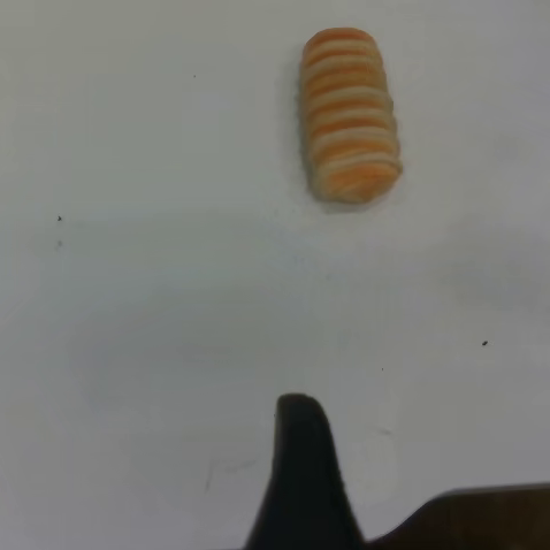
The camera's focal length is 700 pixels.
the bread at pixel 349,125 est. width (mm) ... 62
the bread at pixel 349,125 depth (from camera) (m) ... 0.484
